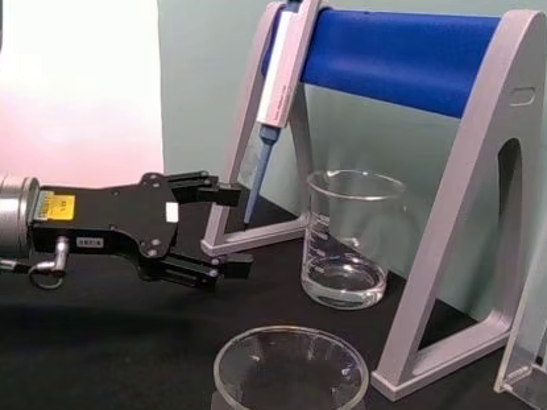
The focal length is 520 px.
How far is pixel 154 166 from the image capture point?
1103 millimetres

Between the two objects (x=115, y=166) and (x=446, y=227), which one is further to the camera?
(x=115, y=166)

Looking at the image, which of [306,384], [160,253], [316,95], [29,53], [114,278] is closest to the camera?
[306,384]

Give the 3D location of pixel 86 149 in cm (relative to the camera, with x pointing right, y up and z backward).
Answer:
(-36.7, 10.8, -102.0)

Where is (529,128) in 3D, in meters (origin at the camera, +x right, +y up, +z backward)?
(0.178, 0.053, -0.368)

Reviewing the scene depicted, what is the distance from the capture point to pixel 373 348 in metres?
0.45

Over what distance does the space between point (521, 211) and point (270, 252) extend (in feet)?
0.96

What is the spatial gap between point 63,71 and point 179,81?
209 mm

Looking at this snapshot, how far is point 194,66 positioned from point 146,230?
626 millimetres

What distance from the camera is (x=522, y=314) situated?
381 millimetres

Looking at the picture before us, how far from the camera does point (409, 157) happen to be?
55.7 centimetres

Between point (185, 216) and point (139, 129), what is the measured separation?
16.56 inches

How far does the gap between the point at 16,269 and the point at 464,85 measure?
351mm

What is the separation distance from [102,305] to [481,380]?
0.34 m

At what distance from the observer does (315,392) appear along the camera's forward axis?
17.0 centimetres

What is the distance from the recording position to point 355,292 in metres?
0.50

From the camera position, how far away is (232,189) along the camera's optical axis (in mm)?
412

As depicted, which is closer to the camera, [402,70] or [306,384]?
[306,384]

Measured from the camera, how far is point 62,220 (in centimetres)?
34.5

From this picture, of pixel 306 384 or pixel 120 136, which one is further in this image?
pixel 120 136

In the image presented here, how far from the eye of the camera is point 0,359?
0.40 metres

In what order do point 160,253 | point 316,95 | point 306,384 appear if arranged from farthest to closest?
1. point 316,95
2. point 160,253
3. point 306,384

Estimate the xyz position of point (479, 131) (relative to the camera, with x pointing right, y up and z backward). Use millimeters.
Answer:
(135, 48, -347)
